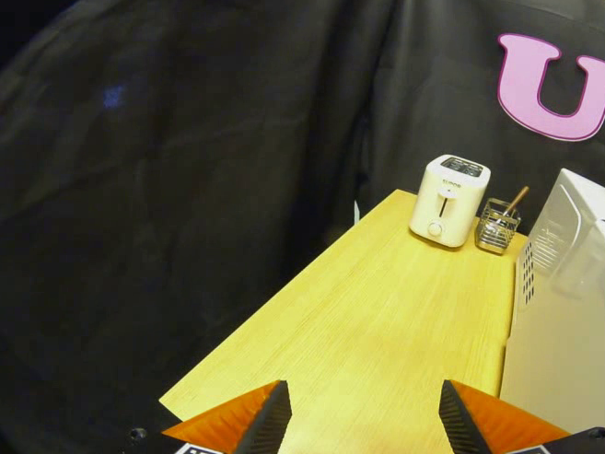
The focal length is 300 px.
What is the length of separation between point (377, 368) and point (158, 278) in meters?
0.349

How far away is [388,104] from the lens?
0.745m

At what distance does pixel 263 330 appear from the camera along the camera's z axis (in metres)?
0.356

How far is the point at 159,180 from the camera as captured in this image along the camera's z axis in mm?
382

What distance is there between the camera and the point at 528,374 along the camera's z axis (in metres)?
0.211

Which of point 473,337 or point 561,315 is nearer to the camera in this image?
point 561,315

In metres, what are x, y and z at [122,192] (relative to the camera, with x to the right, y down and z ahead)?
(-0.246, -0.058, 0.340)

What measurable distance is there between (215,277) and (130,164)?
0.889 ft

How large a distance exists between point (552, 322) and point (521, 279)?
22.7 cm

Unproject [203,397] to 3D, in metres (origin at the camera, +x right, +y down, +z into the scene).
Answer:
(-0.122, 0.203, 0.262)

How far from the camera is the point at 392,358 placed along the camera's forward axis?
32.1 cm

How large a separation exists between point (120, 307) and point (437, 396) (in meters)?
0.457

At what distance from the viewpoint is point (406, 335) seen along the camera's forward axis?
0.354m

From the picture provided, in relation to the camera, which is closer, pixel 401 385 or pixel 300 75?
pixel 401 385

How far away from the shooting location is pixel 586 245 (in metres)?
0.204

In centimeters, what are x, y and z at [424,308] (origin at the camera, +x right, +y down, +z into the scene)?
(18.0, 13.9, 39.7)

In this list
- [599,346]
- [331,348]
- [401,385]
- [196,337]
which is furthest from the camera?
[196,337]

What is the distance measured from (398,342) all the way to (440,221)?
11.77 inches

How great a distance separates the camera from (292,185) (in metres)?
0.590

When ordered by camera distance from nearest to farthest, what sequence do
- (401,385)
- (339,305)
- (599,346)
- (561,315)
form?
1. (599,346)
2. (561,315)
3. (401,385)
4. (339,305)

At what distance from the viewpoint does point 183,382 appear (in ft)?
0.905

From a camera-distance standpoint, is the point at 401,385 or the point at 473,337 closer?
the point at 401,385

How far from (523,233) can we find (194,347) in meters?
0.876
